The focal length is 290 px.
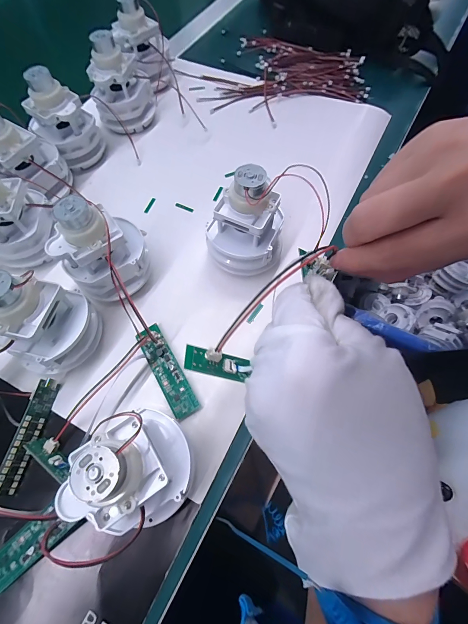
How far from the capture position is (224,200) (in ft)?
0.805

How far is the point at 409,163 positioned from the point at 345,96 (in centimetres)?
34.6

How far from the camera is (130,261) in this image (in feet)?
0.798

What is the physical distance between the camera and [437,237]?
12.4 centimetres

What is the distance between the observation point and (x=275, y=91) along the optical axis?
40.0cm

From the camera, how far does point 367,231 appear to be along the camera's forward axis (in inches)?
5.36

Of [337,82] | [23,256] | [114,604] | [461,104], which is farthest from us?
[461,104]

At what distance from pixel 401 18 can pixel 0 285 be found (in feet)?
1.879

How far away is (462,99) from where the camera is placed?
1.539 m

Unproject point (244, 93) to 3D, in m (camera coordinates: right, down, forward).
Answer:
(0.013, -0.291, 0.405)

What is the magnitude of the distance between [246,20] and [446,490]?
25.96 inches

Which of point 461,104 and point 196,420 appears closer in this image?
point 196,420

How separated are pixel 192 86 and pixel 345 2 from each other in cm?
22.4

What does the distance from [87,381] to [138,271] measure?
0.102 meters

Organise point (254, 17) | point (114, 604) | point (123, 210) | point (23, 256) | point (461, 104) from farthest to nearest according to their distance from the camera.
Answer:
point (461, 104), point (254, 17), point (123, 210), point (23, 256), point (114, 604)

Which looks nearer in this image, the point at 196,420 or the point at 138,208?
the point at 196,420

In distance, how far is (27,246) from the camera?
262 millimetres

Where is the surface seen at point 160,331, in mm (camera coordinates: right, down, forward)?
(-64, 18, 251)

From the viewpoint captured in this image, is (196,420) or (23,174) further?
(23,174)

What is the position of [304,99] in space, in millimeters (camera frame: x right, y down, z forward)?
(92, -278, 400)

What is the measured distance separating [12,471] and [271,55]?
0.566m

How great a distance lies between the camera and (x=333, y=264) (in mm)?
175

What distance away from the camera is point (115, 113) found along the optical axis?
342 mm
